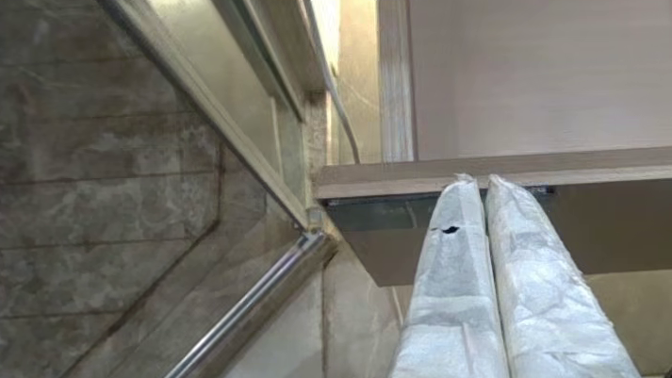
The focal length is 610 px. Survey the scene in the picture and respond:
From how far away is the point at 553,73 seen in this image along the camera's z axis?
1.093 feet

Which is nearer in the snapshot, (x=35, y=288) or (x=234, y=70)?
(x=234, y=70)

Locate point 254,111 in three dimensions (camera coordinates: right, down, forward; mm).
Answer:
(-53, -47, 396)

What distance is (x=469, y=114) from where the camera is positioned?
0.327 metres

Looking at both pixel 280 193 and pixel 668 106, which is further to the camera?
pixel 280 193

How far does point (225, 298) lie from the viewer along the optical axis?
0.507 meters

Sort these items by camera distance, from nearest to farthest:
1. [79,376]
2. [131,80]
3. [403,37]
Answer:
[403,37]
[79,376]
[131,80]

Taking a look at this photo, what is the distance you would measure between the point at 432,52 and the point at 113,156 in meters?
0.340

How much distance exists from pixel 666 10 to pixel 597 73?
0.202ft

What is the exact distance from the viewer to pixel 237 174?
556 millimetres

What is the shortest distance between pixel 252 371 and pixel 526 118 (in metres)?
0.313

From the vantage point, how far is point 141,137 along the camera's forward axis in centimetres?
57.6

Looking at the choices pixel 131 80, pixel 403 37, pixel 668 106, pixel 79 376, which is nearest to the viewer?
pixel 403 37

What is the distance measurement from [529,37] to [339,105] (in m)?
0.238

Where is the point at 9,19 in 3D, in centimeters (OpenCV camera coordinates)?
(-30.3, -15.6, 62.5)

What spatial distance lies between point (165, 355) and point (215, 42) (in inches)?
10.70

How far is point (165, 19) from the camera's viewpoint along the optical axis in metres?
0.260

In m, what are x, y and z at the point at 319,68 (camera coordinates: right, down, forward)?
(-0.015, -0.098, 0.515)

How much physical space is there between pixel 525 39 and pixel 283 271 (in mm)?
271

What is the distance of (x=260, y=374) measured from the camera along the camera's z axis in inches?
19.78

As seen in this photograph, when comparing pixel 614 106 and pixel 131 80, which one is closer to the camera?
pixel 614 106

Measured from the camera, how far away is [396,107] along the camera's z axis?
0.745ft

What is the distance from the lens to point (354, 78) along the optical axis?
59.5cm
